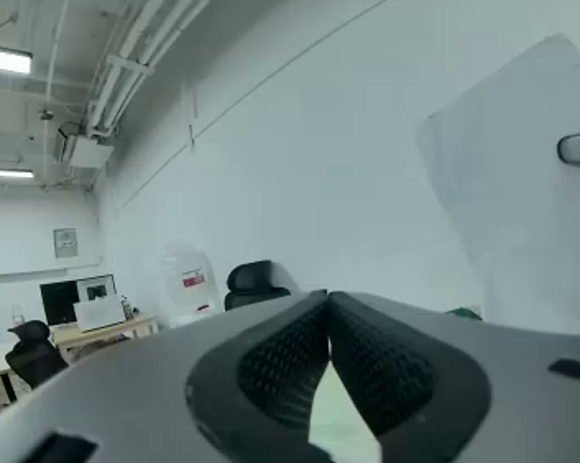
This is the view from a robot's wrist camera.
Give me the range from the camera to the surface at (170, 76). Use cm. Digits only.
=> 210.6
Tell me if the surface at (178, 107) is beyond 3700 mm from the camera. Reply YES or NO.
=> NO.
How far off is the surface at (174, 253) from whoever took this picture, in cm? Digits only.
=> 182.0
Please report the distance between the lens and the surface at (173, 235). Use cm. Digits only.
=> 232.2
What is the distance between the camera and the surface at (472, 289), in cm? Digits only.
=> 79.5
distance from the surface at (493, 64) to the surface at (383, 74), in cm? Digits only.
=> 44.4
